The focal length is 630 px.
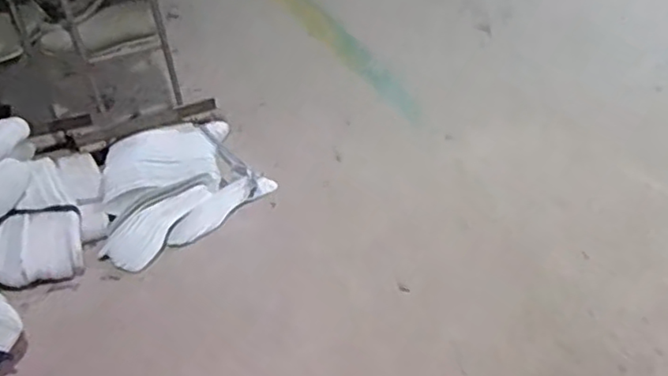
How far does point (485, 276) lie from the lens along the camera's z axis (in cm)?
138.6

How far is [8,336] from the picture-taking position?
46.64 inches

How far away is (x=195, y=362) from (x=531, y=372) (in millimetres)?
633

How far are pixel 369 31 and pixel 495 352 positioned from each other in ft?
4.805

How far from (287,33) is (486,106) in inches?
32.20

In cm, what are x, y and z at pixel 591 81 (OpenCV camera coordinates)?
(85.1, -35.0, 208.0)

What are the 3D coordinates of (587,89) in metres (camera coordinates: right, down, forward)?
(0.821, -0.319, 2.044)

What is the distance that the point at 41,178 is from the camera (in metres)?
1.438

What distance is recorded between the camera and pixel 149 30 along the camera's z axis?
62.59 inches

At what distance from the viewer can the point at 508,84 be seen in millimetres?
2091

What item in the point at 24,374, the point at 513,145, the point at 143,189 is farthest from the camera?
the point at 513,145

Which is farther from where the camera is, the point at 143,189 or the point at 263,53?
the point at 263,53

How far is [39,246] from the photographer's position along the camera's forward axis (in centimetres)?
139.8

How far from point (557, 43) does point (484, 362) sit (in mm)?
1461

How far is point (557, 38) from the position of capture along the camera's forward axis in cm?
230.0

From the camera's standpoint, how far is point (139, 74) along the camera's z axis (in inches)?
83.79

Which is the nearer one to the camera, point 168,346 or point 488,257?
point 168,346

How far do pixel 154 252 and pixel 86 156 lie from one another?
36.5 cm

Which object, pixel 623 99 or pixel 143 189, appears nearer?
pixel 143 189

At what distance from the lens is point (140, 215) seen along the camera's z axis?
4.930 feet

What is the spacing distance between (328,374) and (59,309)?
0.606 m

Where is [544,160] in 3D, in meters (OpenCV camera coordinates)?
(0.572, -0.074, 1.714)

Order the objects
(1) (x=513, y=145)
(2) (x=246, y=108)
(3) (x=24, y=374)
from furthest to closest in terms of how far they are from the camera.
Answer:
(2) (x=246, y=108), (1) (x=513, y=145), (3) (x=24, y=374)
